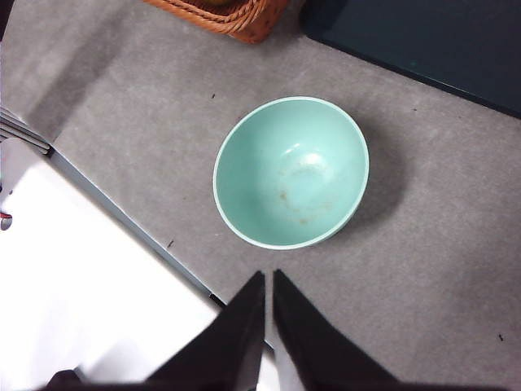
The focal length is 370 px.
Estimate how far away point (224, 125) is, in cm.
37.1
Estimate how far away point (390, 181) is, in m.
0.30
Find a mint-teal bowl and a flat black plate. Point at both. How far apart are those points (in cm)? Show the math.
Mint-teal bowl: at (291, 171), depth ≈ 32.7 cm
Flat black plate: at (423, 41), depth ≈ 31.9 cm
Offset across the image ≈ 15.9 cm
Depth offset = 32.7 - 31.9 = 0.8 cm
Straight-line distance = √(offset across the image² + depth offset²) = √(15.9² + 0.8²) = 15.9 cm
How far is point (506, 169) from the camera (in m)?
0.27
